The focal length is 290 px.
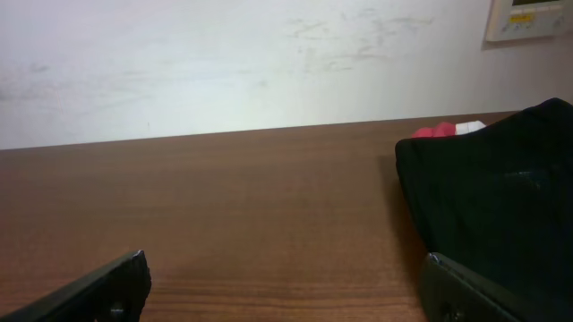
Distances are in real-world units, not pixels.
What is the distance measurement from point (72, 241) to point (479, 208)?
49.4 centimetres

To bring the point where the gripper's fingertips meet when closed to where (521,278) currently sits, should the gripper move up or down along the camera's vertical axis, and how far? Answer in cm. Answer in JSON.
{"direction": "down", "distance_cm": 6.2}

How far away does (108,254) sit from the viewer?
0.349 meters

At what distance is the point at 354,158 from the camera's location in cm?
48.8

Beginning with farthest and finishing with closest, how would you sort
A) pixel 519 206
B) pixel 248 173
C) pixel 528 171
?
pixel 248 173 > pixel 528 171 > pixel 519 206

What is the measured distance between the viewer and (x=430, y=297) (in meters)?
0.089

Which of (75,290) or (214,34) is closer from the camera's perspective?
(75,290)

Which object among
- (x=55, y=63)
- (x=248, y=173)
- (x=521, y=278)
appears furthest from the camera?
(x=55, y=63)

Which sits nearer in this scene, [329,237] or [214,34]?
[329,237]

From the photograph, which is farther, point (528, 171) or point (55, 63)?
point (55, 63)

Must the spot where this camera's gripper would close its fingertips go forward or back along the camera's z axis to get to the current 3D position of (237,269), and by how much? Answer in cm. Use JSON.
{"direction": "forward", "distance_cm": 21.3}

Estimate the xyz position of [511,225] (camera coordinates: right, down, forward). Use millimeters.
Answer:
(224, 65, 282)

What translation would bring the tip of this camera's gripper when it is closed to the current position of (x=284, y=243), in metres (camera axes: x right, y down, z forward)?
(0.001, 0.061, 0.239)

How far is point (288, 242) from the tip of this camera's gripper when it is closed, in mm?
247

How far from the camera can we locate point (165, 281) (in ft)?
0.998

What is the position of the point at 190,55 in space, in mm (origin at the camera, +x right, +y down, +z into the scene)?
(-187, -210, 579)

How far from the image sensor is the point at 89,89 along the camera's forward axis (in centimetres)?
62.0

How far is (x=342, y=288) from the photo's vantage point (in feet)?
0.900

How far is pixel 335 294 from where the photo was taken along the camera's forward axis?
27.0cm

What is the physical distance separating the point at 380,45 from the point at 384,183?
295 millimetres

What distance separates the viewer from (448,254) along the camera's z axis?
0.869ft

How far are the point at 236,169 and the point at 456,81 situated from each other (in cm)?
46.7

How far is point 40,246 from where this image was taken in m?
0.374

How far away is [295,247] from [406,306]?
0.124 meters

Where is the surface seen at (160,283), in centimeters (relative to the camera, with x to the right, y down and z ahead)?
(-12.9, 13.0, 30.2)

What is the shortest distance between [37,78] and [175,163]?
37.6cm

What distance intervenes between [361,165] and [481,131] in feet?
0.571
